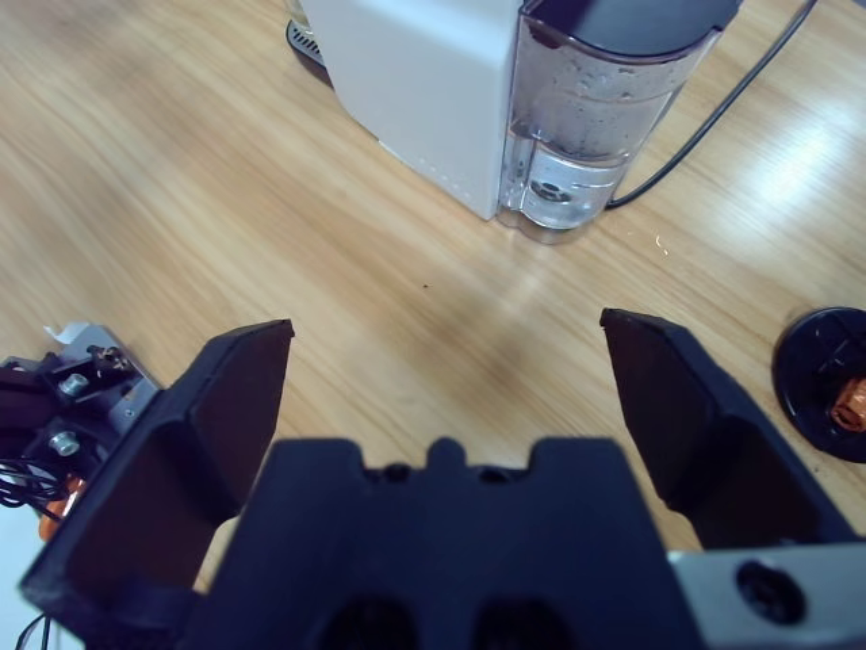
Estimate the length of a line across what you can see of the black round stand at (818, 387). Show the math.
Physical size ≈ 9.9 cm
Endpoints: (818, 310), (818, 448)
Apparent size = 448 - 310 = 138 px
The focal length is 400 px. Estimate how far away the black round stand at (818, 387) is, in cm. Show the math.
Distance = focal length · physical size / apparent size = 400 · 9.9 / 138 = 28.7 cm
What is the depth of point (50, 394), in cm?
26.9
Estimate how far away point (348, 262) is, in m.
0.33
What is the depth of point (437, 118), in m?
0.26
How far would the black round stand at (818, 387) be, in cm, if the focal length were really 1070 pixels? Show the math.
Distance = focal length · physical size / apparent size = 1070 · 9.9 / 138 = 76.8 cm
